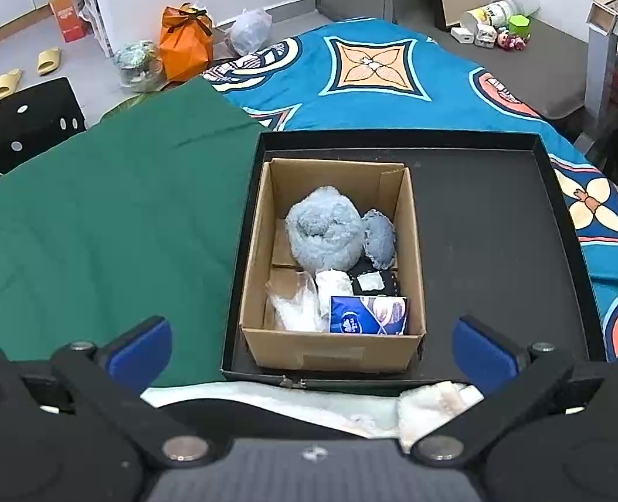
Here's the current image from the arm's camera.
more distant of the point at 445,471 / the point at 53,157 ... point at 53,157
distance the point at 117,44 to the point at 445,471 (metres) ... 1.86
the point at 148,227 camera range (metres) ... 0.54
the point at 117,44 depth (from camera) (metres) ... 1.50
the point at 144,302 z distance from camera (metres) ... 0.48
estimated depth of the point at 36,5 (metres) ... 1.89
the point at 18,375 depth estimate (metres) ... 0.07
